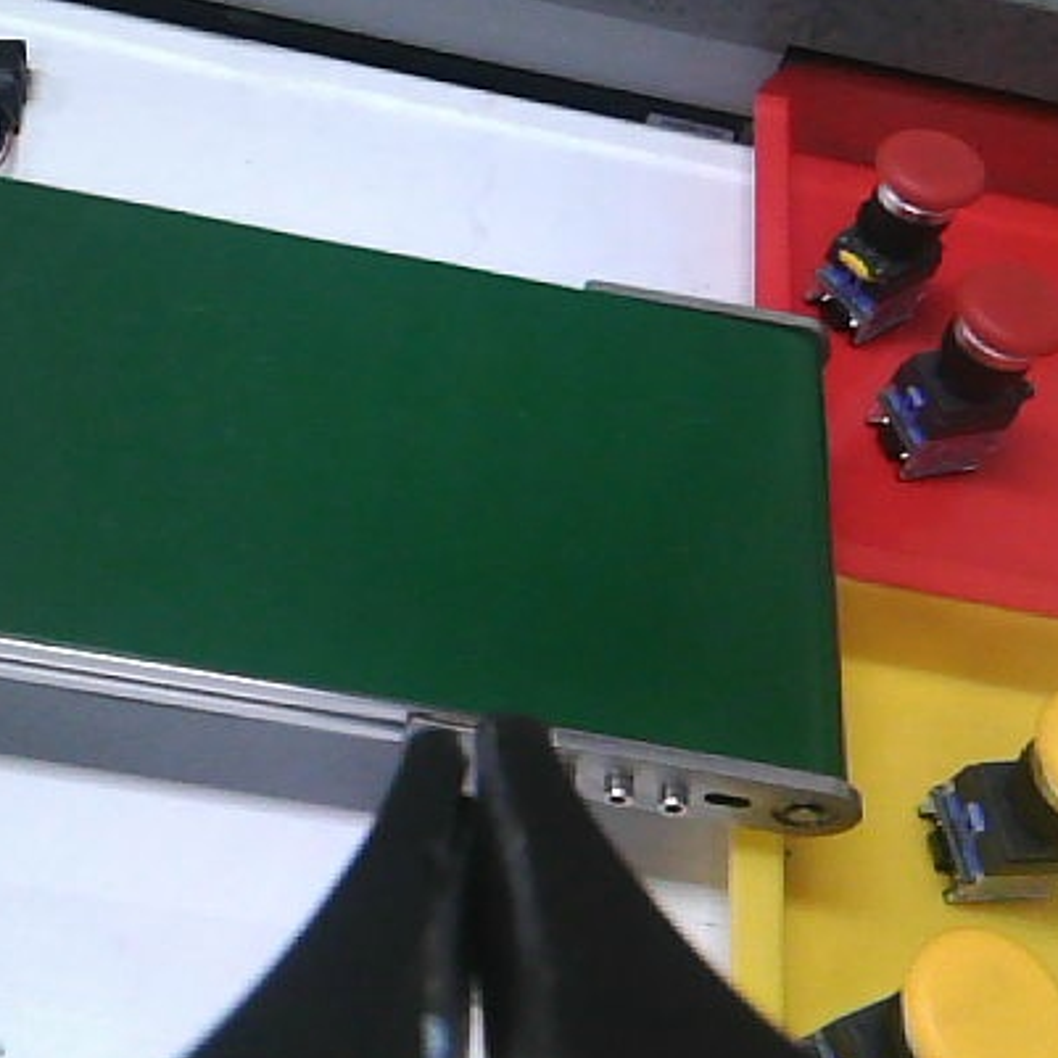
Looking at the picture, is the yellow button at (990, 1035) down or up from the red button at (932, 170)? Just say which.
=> Down
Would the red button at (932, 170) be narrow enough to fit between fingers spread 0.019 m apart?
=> No
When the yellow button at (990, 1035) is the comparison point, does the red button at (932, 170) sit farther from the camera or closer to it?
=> Farther
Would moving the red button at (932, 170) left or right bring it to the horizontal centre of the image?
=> Left
